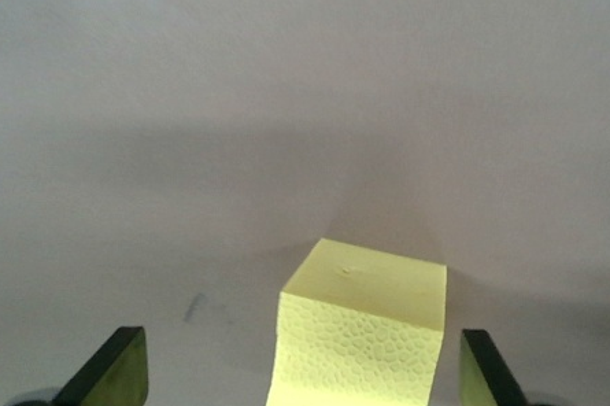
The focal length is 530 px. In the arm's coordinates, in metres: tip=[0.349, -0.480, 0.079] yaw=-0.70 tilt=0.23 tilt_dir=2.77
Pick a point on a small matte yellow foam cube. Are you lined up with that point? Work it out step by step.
Small matte yellow foam cube: at (361, 317)
Going straight down, the gripper lands at: (319, 327)
Gap right in the image ≈ 0.015 m
Gap up in the image ≈ 0.005 m
Image right, in the arm's axes = (cos(yaw), sin(yaw)) = (cos(-0.70), sin(-0.70)) = (0.765, -0.644)
Image up, in the arm's axes = (-sin(yaw), cos(yaw)) = (0.644, 0.765)
Move = gap right · image right + gap up · image up = 0.015 · (0.765, -0.644) + 0.005 · (0.644, 0.765) = (0.015, -0.006) m
New position = tip + move = (0.349, -0.480) + (0.015, -0.006) = (0.364, -0.486) m
Distance to move = √(0.015² + (-0.006)²) = 0.016 m
Lined up (within 0.02 m)? 0.016 < 0.02, so yes
